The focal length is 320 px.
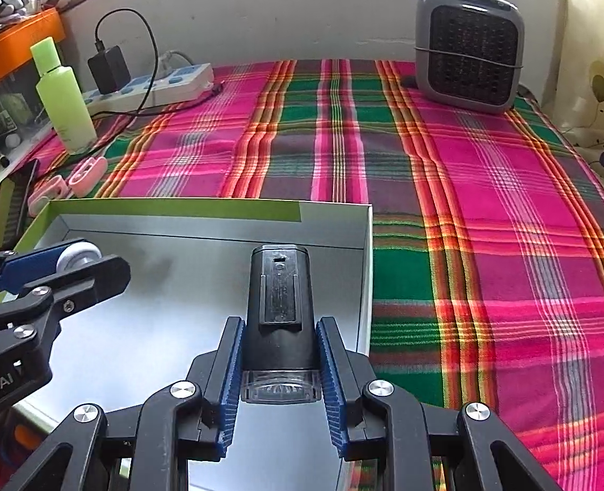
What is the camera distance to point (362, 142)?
10.36 inches

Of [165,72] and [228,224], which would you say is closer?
[228,224]

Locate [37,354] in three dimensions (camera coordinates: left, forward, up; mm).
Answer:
(76, 66, -32)

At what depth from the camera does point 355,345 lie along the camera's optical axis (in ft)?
0.495

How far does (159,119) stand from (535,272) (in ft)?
1.313

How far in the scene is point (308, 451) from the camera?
12.1 centimetres

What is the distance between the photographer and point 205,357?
0.093m

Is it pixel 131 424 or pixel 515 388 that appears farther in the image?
pixel 515 388

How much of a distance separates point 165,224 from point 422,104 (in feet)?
0.930

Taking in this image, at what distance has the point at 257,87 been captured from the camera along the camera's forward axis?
0.365 meters

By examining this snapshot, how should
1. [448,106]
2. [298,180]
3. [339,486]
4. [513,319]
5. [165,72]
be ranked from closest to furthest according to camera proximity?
1. [339,486]
2. [513,319]
3. [298,180]
4. [448,106]
5. [165,72]

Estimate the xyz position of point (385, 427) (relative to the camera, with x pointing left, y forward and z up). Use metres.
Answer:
(-0.021, 0.068, -0.044)

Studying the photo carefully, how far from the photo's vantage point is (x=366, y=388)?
80mm

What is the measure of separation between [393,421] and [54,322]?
113 millimetres

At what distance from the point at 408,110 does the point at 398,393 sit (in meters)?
0.297

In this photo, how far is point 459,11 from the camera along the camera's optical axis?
0.734ft

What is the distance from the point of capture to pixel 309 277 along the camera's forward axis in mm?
132

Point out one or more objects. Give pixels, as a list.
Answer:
- small white rounded gadget (82,257)
